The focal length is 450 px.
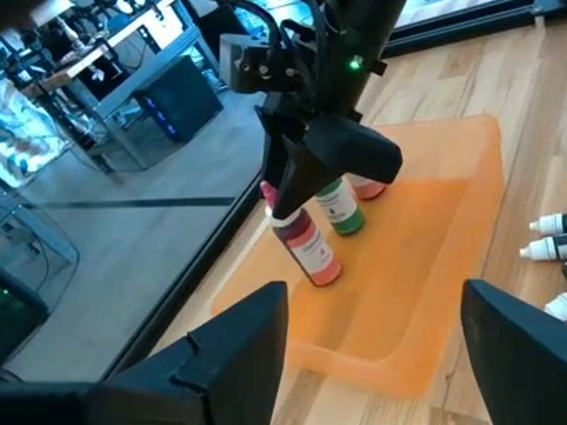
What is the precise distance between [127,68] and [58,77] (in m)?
0.497

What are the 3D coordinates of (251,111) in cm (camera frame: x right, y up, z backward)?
(-22.5, 75.2, -340.3)

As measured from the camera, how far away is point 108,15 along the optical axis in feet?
11.526

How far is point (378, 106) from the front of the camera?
64.0 centimetres

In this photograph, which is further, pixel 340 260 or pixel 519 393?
pixel 340 260

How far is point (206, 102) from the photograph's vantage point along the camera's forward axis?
360.4 cm

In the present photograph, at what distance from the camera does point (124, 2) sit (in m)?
3.548

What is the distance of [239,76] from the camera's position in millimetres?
303

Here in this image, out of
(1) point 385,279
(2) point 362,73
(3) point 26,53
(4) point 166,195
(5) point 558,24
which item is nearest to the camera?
(2) point 362,73

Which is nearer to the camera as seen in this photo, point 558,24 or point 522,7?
point 558,24

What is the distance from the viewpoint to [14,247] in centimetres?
301.3

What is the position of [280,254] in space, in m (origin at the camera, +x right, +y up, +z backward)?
(-0.001, -0.042, -0.448)

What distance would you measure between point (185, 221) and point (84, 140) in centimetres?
167.8

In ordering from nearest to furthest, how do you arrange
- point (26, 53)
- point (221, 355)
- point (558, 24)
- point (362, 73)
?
point (221, 355), point (362, 73), point (558, 24), point (26, 53)

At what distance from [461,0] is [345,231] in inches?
21.58

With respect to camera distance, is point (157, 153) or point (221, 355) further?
point (157, 153)

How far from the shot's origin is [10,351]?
246.1 centimetres

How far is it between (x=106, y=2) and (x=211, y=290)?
11.770 feet

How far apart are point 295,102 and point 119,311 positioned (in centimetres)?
216.0

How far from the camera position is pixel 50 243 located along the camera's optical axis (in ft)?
9.688

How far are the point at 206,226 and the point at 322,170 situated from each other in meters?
2.154

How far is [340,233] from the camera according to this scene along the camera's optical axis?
1.536 ft

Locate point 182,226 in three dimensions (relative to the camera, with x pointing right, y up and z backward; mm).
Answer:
(-555, -84, -2592)
